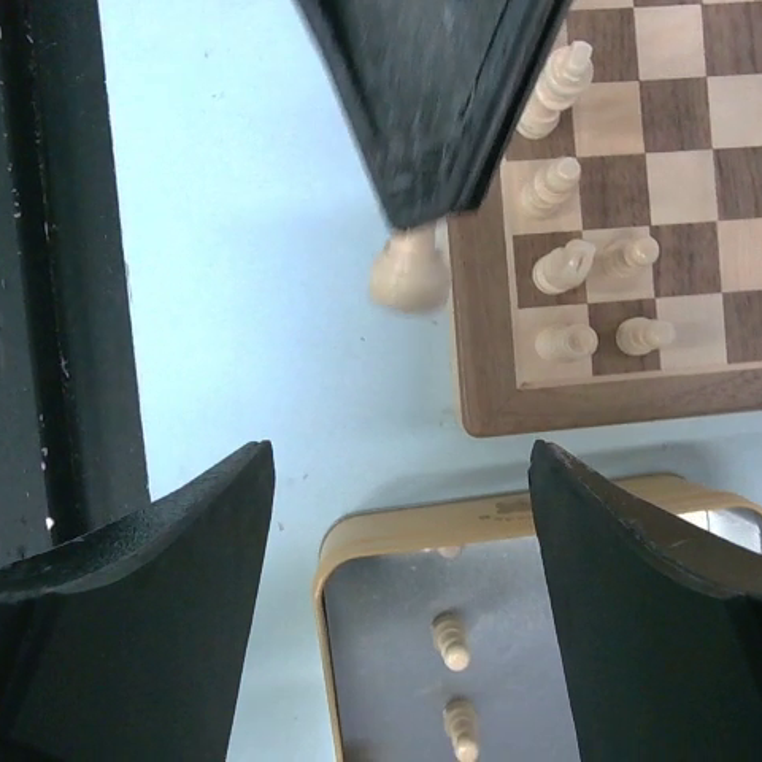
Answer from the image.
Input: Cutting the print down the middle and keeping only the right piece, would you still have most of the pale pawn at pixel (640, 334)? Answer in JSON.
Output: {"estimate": "yes"}
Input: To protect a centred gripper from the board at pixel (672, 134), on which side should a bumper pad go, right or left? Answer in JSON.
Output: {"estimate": "right"}
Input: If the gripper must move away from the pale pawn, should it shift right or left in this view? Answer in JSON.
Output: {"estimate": "left"}
